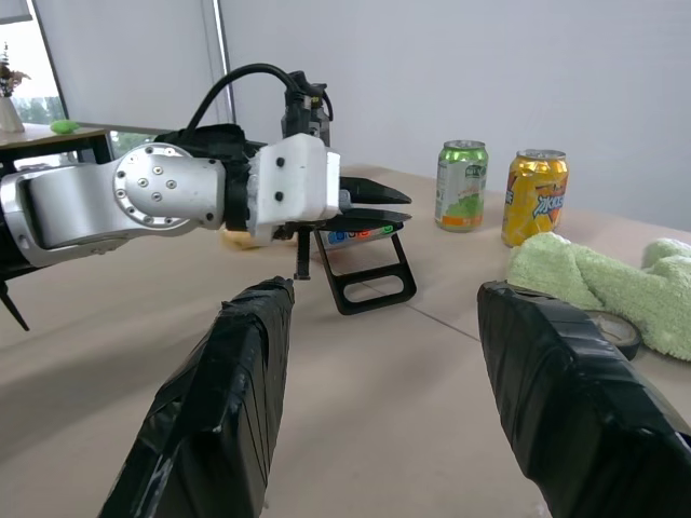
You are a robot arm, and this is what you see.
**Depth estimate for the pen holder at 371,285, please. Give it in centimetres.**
~40.7 centimetres.

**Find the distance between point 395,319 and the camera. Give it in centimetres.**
~36.3 centimetres.

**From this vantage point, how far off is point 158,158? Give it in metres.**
~0.267 metres.

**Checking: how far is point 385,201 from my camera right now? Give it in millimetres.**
~341 millimetres.

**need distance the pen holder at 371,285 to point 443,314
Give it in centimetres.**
~7.5 centimetres.

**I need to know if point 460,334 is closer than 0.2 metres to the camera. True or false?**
False.

